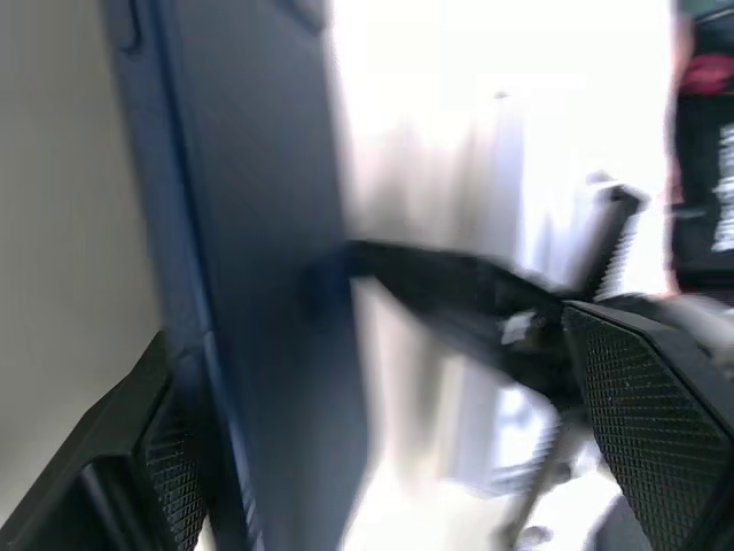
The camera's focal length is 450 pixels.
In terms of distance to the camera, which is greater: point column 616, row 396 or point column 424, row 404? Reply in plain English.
Of point column 616, row 396 and point column 424, row 404, the more distant from the viewpoint is point column 424, row 404.
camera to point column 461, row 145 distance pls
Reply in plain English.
Point column 461, row 145 has a depth from the camera of 18.5cm.
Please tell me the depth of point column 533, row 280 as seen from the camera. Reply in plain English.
The distance between the lens and point column 533, row 280 is 14.1cm.
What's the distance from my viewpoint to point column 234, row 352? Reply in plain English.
The range from the camera to point column 234, row 352 is 6.5cm.
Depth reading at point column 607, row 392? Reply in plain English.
Point column 607, row 392 lies at roughly 8.2cm from the camera.
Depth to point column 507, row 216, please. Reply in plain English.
The z-distance from the camera to point column 507, row 216 is 19.9cm.
